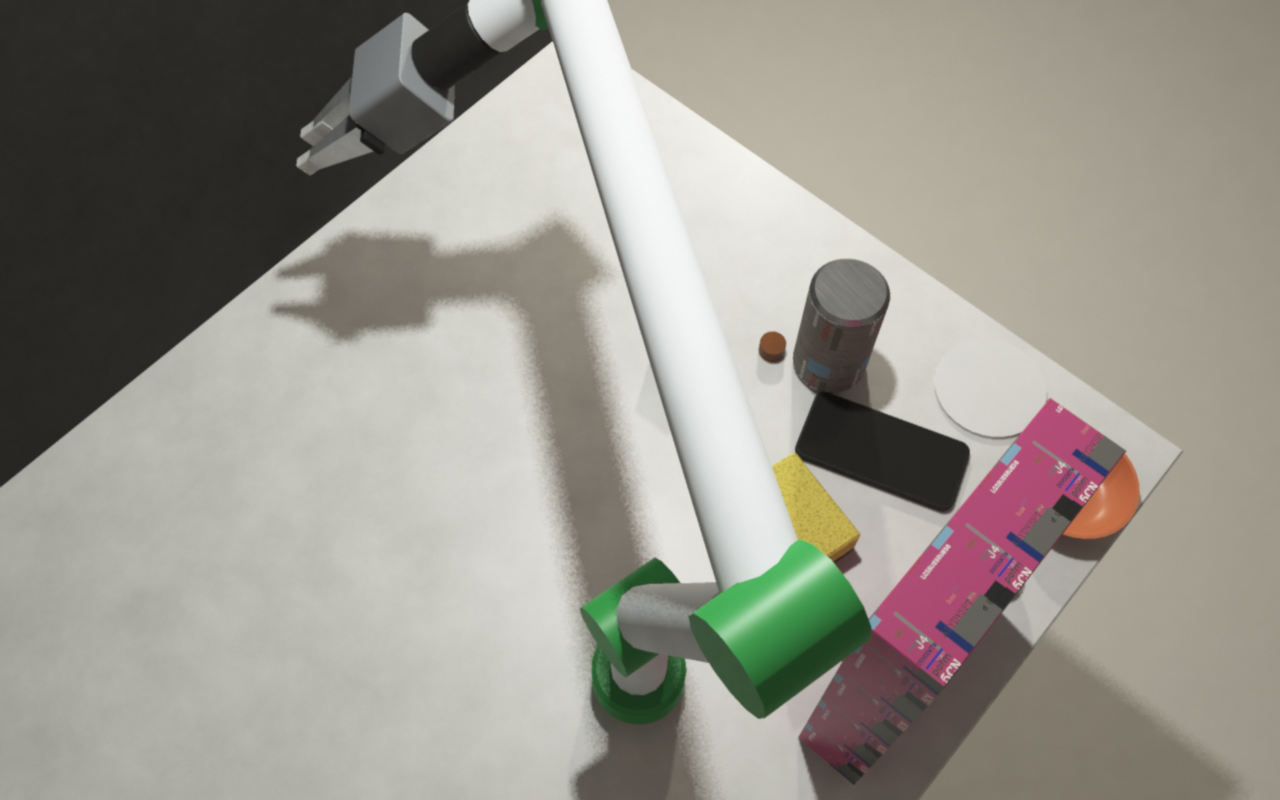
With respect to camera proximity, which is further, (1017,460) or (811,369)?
(811,369)

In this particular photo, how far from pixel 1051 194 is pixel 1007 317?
0.268 m

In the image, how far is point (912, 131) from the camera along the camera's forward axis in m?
2.134

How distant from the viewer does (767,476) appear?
577mm

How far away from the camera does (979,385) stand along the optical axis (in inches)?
42.59

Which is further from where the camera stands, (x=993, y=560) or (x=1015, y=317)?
(x=1015, y=317)

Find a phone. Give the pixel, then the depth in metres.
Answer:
(883, 451), 1.047 metres

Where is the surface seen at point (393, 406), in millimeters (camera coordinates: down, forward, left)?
(6, 1072, 217)

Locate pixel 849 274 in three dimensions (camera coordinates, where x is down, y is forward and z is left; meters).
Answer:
(-0.102, 0.994, -0.171)

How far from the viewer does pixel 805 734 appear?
3.025ft

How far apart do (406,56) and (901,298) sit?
1.656 ft

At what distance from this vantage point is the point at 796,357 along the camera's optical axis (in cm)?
107.3

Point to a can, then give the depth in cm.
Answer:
[840, 324], 97.6 cm

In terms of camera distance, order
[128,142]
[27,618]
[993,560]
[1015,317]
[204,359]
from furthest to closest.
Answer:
[1015,317]
[204,359]
[27,618]
[128,142]
[993,560]

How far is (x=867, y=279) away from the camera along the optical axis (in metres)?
0.992

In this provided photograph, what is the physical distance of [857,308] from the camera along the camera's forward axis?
0.979m

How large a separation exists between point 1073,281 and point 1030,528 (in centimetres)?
140.3

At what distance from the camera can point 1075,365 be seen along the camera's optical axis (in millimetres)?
1922

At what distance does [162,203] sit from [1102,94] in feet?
5.735
